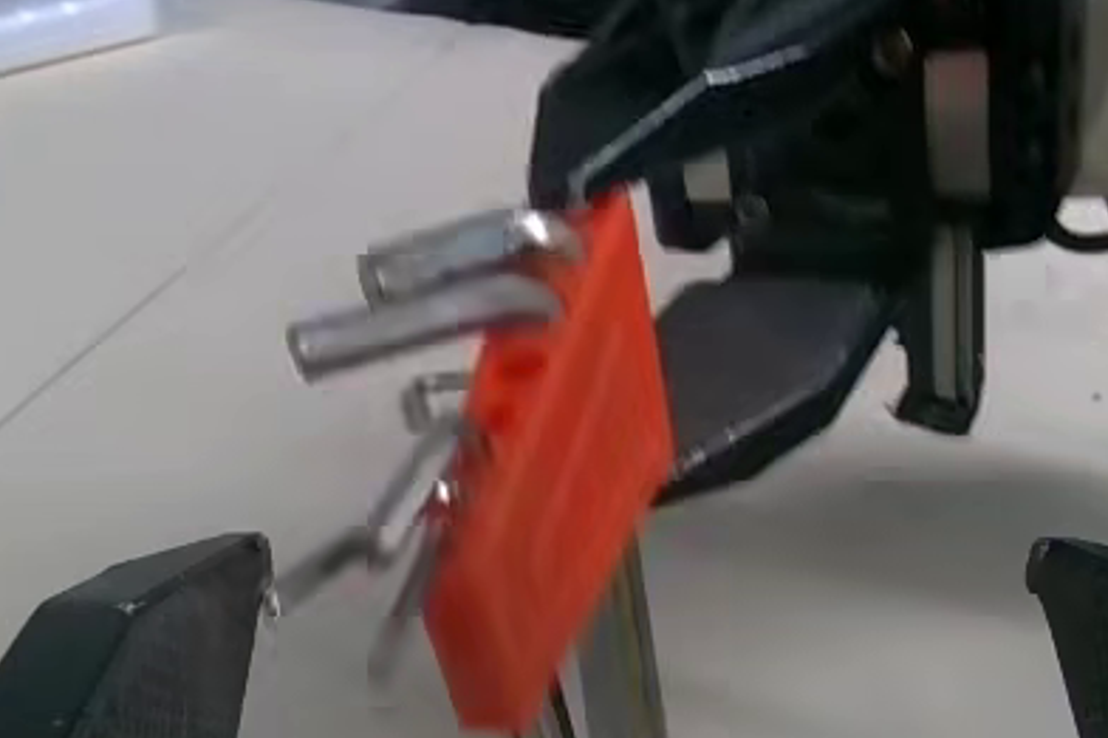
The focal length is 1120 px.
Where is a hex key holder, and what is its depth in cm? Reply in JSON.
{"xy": [558, 467], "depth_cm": 9.6}
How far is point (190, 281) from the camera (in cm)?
40.7
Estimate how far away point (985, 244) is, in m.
0.157
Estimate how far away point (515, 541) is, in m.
0.090
